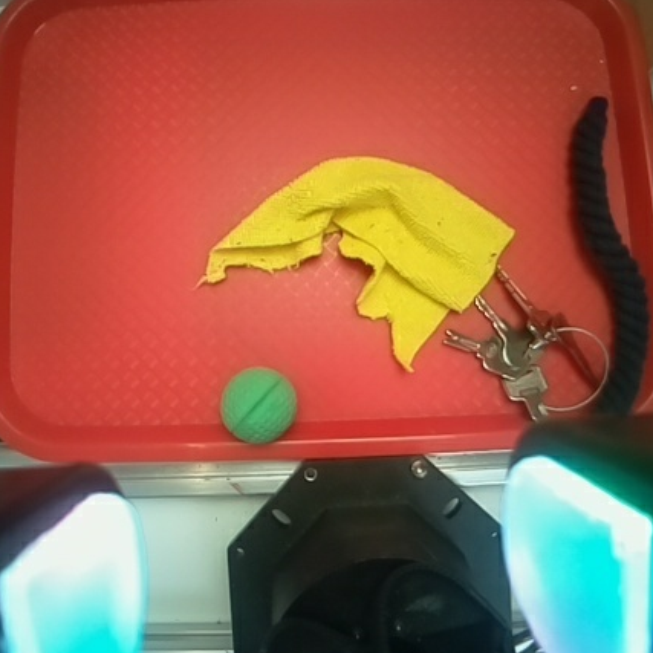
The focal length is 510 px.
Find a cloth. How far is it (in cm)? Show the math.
Pixel: (390, 233)
Endpoints: (261, 203), (476, 297)
Size in pixels = sqrt((476 - 261)^2 + (297 - 203)^2) = 235 px
Physical size ≈ 13.8 cm
Distance from the camera = focal length * physical size / size in pixels = 510 * 13.8 / 235 = 29.9 cm
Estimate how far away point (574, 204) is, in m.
0.309
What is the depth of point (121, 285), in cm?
30.2
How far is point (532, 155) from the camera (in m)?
0.311
